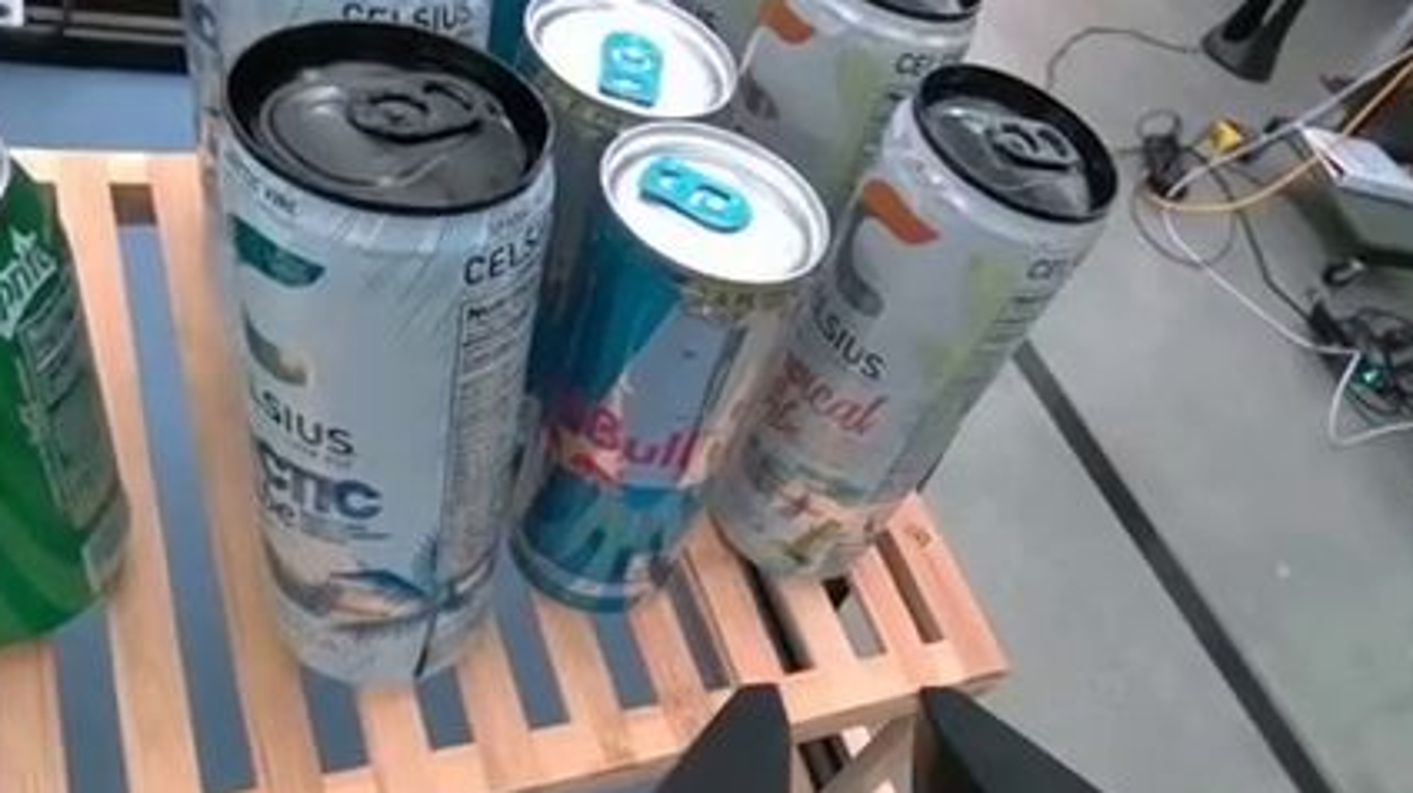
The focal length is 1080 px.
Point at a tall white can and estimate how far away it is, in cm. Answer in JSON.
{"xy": [391, 181], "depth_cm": 17.6}
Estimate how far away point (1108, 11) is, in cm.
330.2
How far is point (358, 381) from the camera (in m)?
0.195
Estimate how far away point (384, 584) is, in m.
0.245
